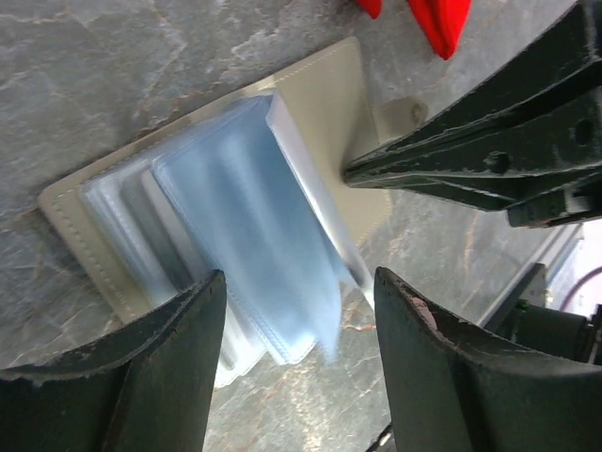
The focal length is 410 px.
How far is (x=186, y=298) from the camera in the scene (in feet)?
0.369

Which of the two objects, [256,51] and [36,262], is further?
[256,51]

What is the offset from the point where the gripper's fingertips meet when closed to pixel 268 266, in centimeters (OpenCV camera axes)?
(-1.2, -0.2, 2.0)

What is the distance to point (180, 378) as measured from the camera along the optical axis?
0.093 metres

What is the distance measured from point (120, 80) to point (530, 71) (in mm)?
140

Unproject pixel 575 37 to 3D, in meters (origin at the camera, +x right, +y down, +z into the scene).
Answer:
(0.084, -0.058, 0.123)

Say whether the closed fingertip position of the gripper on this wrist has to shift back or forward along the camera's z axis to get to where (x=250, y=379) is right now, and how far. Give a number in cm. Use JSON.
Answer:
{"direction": "forward", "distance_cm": 4.0}

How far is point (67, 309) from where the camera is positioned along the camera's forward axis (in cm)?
13.2

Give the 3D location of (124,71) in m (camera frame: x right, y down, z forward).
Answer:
(-0.060, -0.052, 0.138)

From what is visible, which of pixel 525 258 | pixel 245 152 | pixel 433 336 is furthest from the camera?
pixel 525 258

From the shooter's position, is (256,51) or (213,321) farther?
(256,51)

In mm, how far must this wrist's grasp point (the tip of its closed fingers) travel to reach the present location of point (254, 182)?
44

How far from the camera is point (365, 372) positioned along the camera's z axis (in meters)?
0.253

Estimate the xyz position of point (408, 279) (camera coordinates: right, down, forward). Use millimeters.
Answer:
(74, 36, 277)

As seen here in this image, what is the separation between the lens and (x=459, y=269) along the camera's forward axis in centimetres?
33.1

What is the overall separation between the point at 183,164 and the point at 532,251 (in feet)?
1.440

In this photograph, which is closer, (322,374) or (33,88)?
(33,88)

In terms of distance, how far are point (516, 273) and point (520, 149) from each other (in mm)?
330

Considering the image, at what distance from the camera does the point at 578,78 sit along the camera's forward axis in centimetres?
12.7

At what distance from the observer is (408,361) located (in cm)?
10.0

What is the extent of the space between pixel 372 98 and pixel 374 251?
0.090 meters

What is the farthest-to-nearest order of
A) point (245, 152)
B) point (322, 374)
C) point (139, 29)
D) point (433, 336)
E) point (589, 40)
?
point (322, 374), point (245, 152), point (139, 29), point (589, 40), point (433, 336)

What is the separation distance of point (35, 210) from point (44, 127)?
0.025m

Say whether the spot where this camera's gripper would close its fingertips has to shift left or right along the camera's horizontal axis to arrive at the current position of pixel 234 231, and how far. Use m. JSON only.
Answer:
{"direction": "left", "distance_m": 0.025}

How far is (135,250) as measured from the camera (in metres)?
0.140

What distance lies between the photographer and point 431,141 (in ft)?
0.571

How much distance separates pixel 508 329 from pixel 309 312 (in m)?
0.295
